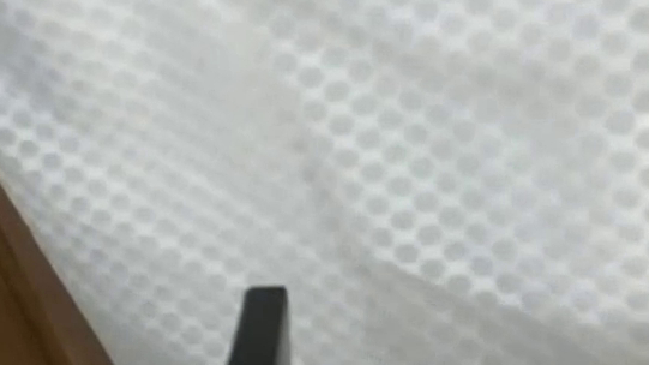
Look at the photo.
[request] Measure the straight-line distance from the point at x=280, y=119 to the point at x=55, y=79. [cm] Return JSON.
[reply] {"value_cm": 5.3}
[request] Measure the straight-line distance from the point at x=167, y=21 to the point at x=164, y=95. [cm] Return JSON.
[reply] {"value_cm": 1.6}
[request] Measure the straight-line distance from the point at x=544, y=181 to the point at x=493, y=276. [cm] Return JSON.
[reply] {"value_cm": 2.3}
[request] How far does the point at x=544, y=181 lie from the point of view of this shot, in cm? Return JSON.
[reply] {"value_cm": 16.8}
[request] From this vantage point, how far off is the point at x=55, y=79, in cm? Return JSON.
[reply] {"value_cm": 20.0}
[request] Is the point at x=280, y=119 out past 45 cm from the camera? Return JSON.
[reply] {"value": false}
